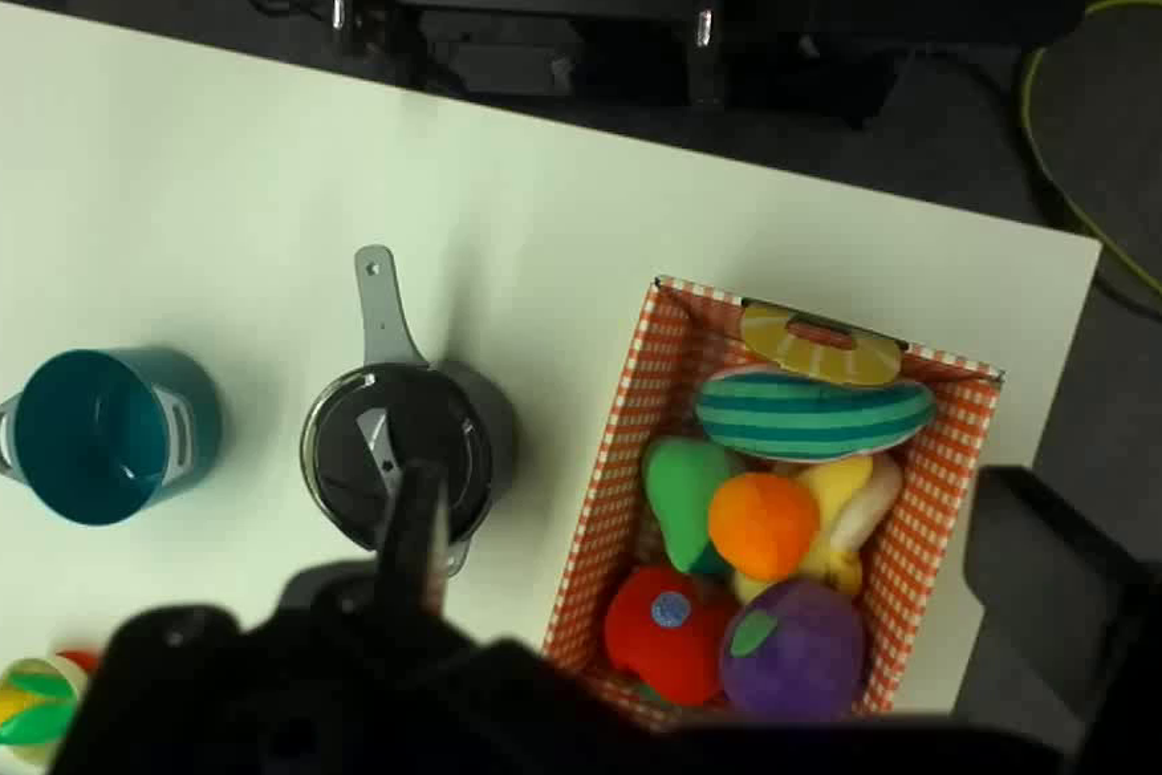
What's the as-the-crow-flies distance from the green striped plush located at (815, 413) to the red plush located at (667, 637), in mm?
161
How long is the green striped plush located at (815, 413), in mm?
122
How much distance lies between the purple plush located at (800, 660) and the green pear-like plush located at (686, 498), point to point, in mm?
105
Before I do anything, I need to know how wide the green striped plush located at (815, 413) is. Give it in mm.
41
